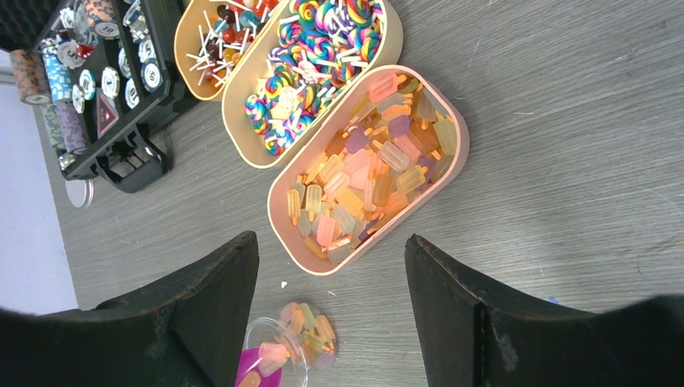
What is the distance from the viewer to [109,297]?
24.90 inches

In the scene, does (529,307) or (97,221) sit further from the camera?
(97,221)

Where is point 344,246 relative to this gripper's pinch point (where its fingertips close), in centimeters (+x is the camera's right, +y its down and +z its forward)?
(0.9, 2.6, 17.0)

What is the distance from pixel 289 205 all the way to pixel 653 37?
29.3 centimetres

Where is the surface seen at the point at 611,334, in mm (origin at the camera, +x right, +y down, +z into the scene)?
(33, 17, 42)

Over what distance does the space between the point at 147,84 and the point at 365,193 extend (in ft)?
1.001

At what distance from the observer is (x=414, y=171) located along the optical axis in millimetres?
272

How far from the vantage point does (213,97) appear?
1.172ft

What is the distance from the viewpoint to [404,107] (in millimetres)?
260

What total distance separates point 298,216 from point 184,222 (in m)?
0.221

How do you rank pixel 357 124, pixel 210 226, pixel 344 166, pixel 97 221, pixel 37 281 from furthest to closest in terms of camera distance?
1. pixel 37 281
2. pixel 97 221
3. pixel 210 226
4. pixel 344 166
5. pixel 357 124

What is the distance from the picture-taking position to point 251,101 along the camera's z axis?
36.5 centimetres

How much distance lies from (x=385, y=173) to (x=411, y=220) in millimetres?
48

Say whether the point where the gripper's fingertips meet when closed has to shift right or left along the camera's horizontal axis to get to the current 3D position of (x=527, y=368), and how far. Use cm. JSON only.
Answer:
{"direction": "right", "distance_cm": 3.5}

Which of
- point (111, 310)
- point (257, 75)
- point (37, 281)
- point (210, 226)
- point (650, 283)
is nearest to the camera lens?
point (111, 310)

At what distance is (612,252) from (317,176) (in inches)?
9.25

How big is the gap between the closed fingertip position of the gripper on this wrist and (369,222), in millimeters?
153

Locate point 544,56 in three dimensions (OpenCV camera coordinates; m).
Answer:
(0.143, -0.097, 0.238)

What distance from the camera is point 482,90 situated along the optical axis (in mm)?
262

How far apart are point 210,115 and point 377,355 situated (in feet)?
1.093

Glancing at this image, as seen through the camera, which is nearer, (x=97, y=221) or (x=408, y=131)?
(x=408, y=131)

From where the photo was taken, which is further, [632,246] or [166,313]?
[632,246]

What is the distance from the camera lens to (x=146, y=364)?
0.062 metres

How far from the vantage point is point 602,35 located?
221 mm

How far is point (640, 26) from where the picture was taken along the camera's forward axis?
0.210 metres

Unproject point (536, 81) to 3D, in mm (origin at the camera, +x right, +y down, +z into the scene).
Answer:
(139, -82, 243)

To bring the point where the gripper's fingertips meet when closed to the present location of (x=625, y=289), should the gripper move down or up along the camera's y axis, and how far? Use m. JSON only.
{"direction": "down", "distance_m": 0.043}
